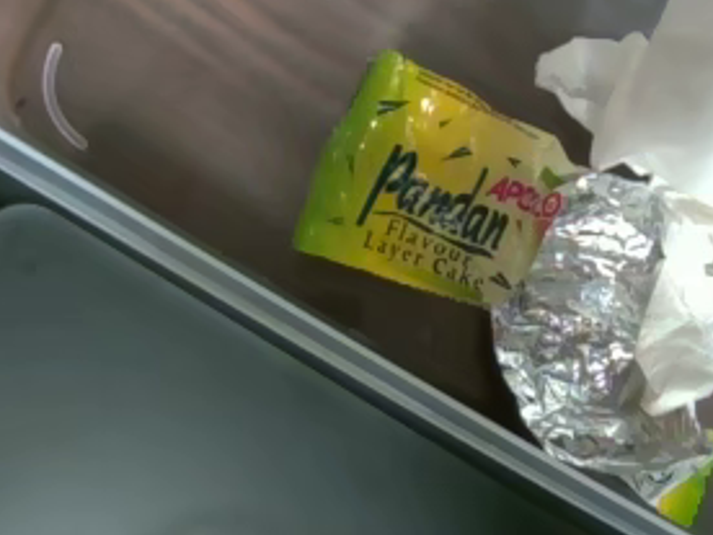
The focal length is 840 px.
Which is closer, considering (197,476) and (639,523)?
(639,523)

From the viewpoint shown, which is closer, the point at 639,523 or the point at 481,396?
the point at 639,523

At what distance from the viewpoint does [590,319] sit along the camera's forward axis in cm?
22.9

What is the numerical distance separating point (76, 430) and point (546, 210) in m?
0.147

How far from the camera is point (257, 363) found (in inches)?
9.68

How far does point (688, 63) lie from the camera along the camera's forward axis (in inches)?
7.58

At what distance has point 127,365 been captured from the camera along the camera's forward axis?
244 millimetres

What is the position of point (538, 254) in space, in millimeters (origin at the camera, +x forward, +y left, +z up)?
(234, -51, 3)

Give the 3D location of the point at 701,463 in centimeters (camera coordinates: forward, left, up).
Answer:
(21.3, -9.1, -5.2)

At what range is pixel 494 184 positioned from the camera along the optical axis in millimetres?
228

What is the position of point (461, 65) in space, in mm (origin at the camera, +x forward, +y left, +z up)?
(260, -32, 61)

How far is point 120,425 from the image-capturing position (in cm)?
24.2

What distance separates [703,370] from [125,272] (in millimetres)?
164

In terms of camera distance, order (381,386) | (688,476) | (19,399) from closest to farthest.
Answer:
(381,386) < (688,476) < (19,399)

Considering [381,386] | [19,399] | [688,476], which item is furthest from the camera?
[19,399]

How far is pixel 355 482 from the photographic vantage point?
0.245 m

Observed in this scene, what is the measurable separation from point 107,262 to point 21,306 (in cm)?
2.7

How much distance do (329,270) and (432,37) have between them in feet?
0.255

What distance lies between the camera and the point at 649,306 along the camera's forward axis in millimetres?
229

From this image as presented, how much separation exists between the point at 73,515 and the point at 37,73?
12.6 centimetres

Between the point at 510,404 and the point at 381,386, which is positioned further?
the point at 510,404

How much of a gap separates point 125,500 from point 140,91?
11.8 cm

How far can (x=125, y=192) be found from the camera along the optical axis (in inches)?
9.80
